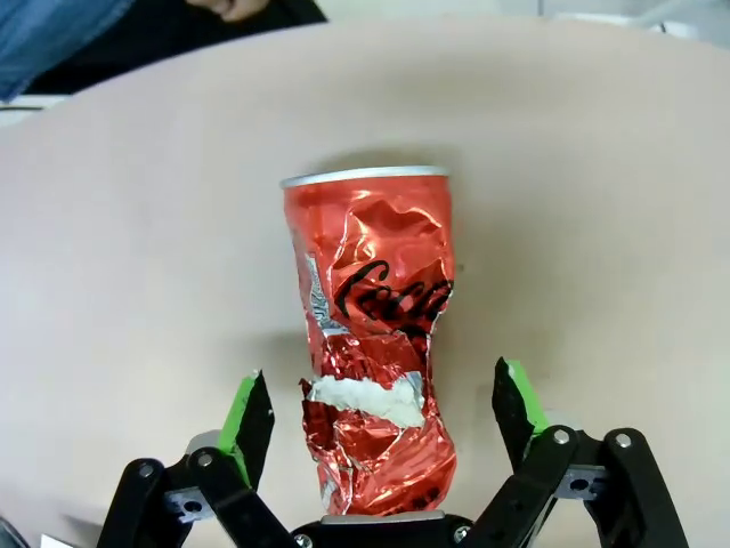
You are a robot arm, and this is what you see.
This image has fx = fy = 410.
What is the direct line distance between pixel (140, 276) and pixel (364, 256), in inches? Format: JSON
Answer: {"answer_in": 4.5}
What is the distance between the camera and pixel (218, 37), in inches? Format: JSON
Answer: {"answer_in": 5.6}
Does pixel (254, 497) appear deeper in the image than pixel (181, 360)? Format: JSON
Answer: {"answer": false}
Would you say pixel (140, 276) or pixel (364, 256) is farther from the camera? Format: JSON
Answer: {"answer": "pixel (140, 276)"}
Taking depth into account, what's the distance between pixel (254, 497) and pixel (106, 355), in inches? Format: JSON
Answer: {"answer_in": 5.8}
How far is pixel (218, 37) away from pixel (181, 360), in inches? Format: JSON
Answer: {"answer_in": 5.6}
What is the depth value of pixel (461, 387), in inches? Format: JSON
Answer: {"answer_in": 6.4}
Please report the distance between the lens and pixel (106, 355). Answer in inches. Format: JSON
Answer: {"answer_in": 7.1}
